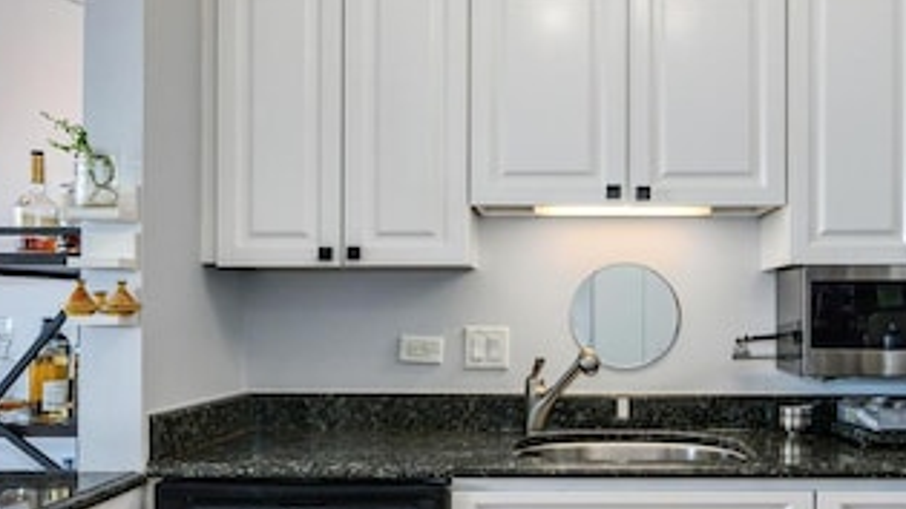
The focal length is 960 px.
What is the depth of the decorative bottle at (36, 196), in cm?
265.4
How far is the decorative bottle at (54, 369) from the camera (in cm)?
259.2
